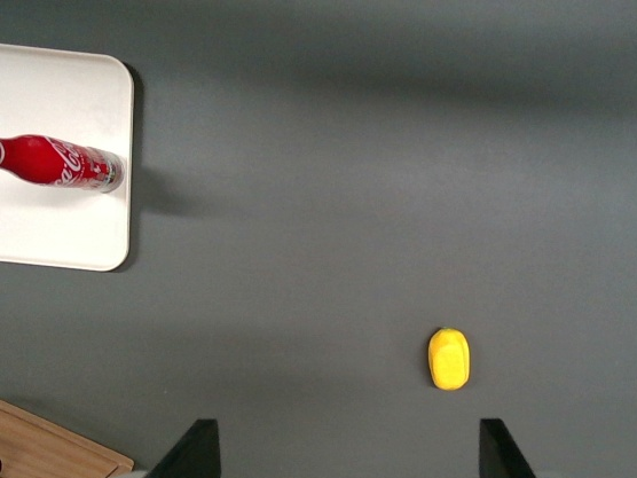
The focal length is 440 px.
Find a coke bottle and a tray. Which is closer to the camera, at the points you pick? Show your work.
Coke bottle: at (64, 163), depth ≈ 45.3 cm
Tray: at (57, 230), depth ≈ 56.2 cm
Comparison: 45.3 < 56.2
Closer: coke bottle
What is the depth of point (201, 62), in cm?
53.8
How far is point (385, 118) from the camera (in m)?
0.546
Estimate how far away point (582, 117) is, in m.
0.546
